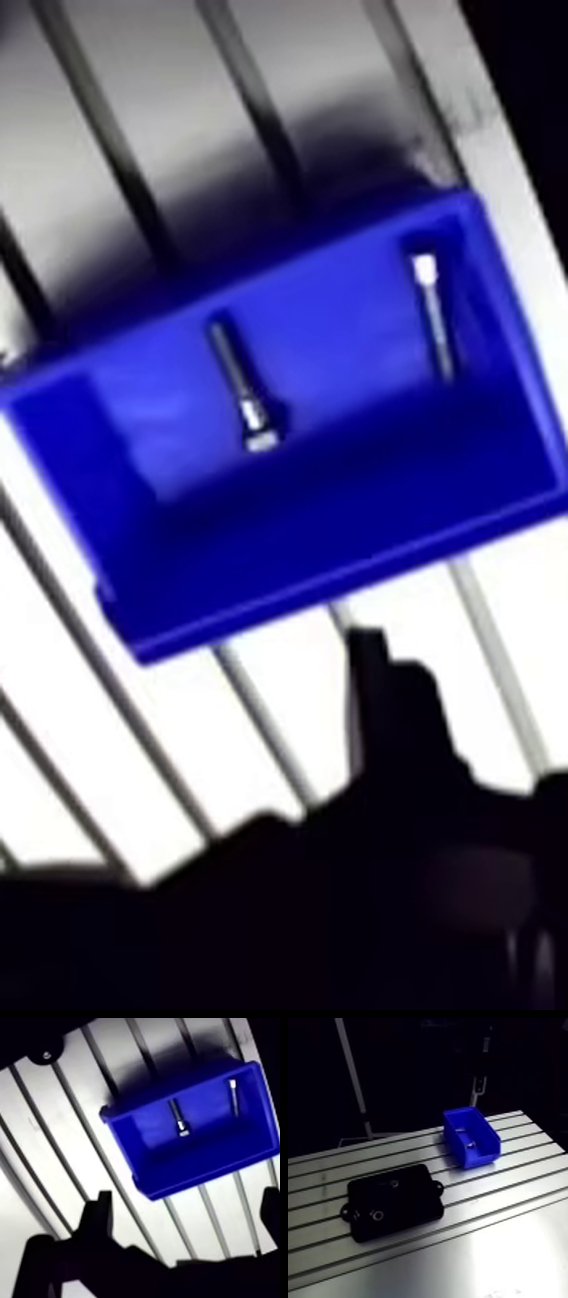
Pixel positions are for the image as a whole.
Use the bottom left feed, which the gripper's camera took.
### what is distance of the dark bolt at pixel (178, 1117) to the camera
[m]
0.352 metres.

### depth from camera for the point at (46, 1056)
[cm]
32.3 centimetres.

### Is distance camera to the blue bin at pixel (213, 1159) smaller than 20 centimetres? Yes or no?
No.

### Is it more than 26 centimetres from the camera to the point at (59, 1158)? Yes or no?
Yes.

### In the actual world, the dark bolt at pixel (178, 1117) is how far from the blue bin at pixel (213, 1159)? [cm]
6.2 centimetres.

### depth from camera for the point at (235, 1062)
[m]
0.293 metres.

